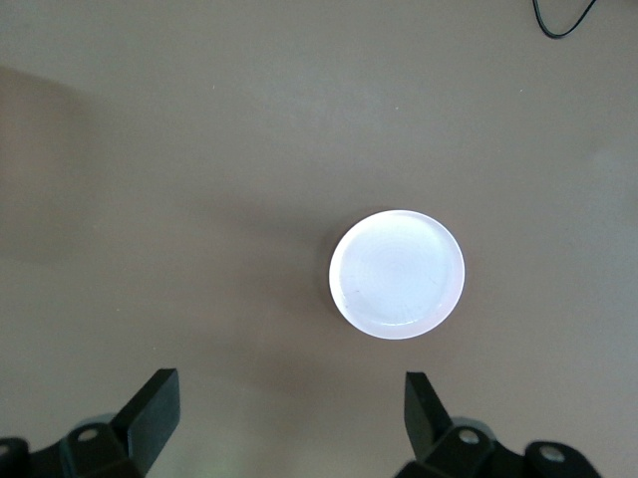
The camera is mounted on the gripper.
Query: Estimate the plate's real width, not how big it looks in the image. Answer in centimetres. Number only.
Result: 19
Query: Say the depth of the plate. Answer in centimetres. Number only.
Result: 54
